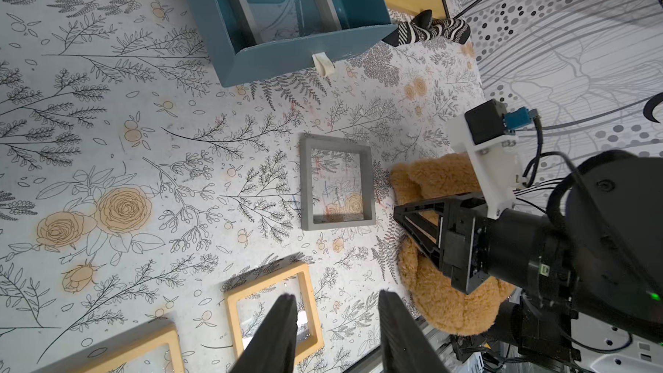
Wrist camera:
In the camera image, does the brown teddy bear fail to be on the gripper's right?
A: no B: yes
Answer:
A
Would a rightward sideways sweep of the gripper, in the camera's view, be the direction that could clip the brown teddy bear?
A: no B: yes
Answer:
B
